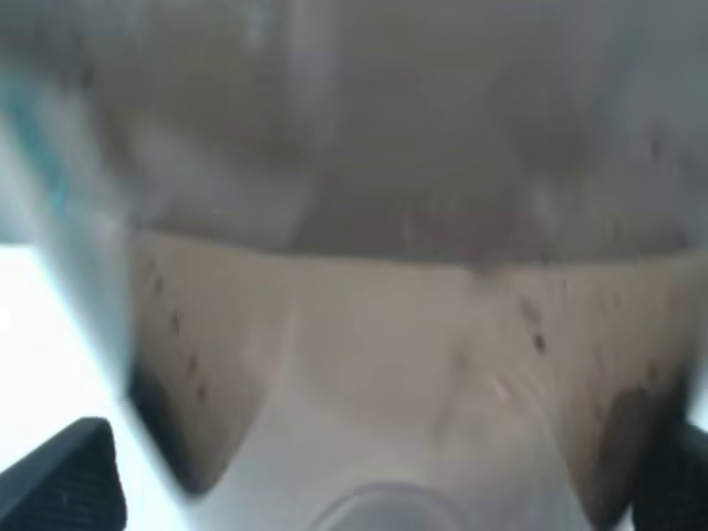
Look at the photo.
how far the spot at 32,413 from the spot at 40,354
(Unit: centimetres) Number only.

2.6

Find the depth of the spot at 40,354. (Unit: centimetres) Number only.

25.2

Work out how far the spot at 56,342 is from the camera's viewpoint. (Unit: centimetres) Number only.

25.6

